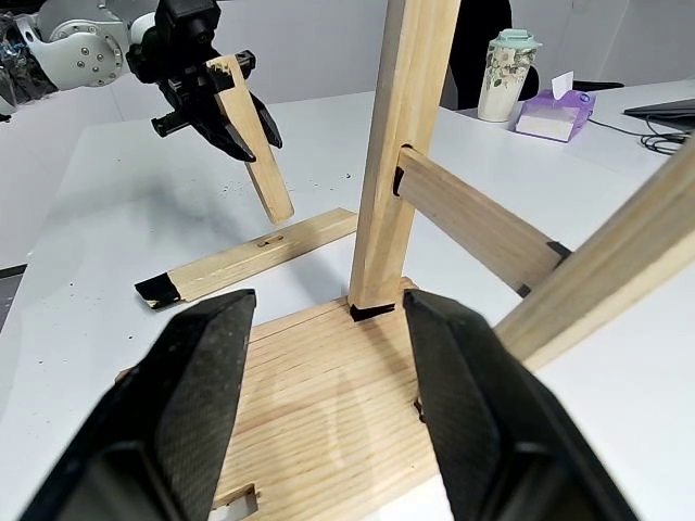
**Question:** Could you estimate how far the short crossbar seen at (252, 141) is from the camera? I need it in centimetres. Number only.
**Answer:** 26.4

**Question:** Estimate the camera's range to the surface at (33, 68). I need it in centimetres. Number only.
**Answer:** 26.8

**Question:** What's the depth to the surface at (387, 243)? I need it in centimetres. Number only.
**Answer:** 21.6

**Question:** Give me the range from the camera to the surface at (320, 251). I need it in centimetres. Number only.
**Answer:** 34.5

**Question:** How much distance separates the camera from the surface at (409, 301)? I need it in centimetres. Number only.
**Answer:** 9.9

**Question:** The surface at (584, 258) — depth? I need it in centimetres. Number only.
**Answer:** 10.8

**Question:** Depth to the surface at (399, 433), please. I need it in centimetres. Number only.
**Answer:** 17.9

